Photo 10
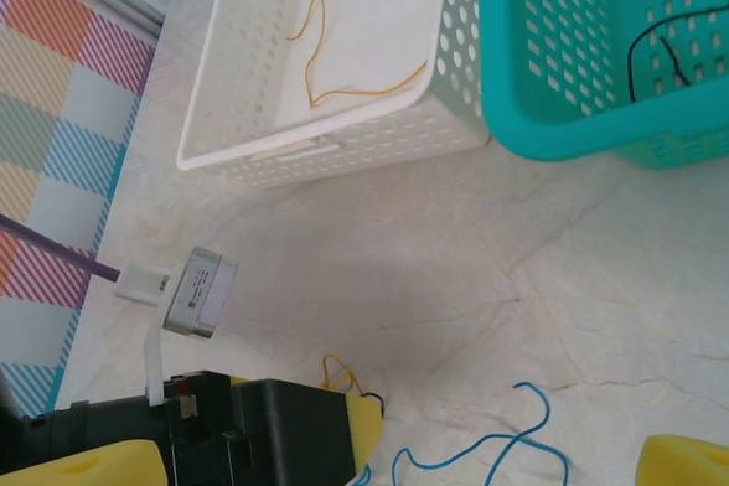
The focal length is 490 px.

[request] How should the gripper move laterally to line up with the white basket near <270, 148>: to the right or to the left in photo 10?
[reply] Left
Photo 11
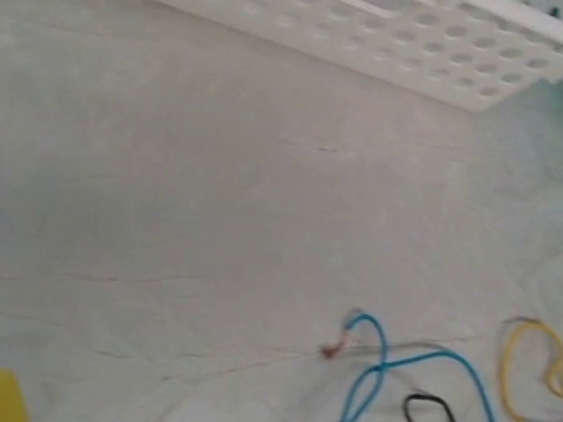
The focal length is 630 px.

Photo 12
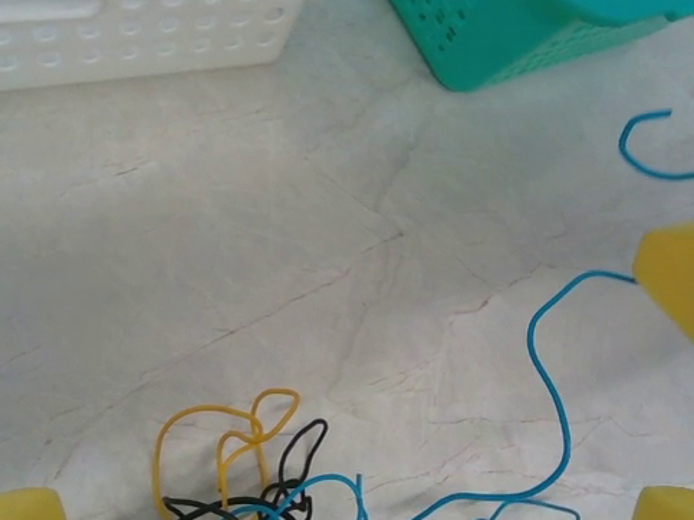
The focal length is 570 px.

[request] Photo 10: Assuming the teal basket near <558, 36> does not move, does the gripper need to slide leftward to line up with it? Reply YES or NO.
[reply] NO
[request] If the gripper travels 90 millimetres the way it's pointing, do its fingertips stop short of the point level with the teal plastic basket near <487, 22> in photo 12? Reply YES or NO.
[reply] YES
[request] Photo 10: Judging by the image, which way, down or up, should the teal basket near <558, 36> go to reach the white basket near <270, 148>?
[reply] Down
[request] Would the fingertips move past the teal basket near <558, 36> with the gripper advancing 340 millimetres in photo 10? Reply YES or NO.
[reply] YES
